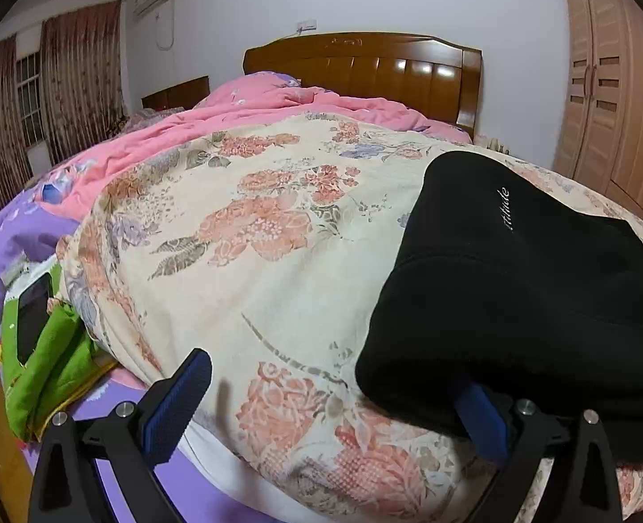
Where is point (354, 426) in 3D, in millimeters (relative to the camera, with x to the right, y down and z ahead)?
(14, 69, 100)

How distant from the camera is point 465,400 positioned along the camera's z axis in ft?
0.26

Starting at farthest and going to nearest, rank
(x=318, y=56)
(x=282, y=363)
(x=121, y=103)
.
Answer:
1. (x=121, y=103)
2. (x=318, y=56)
3. (x=282, y=363)

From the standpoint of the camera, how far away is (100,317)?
0.18m

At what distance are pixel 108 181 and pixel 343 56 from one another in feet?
5.61

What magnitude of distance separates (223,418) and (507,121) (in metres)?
2.02

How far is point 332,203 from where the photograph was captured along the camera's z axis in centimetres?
25.0

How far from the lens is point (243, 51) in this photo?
1857 millimetres

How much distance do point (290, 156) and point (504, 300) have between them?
0.36 metres

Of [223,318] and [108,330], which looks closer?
[223,318]

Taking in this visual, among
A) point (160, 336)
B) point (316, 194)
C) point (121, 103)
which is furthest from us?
point (121, 103)

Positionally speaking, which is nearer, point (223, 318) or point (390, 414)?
point (390, 414)

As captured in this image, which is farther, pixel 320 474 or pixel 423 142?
pixel 423 142

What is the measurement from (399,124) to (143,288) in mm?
1152

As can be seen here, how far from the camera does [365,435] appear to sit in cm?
9.7

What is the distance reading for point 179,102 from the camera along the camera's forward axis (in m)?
2.47

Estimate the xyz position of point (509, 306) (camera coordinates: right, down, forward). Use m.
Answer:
(0.070, 0.016, 0.084)

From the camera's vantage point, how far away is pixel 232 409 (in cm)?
11.2

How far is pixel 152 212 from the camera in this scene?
0.26 metres

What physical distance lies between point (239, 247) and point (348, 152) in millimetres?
283

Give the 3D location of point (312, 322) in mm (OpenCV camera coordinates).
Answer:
(-5, 32, 144)

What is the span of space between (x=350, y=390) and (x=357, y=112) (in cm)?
118.4

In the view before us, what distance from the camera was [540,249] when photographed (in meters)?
0.12
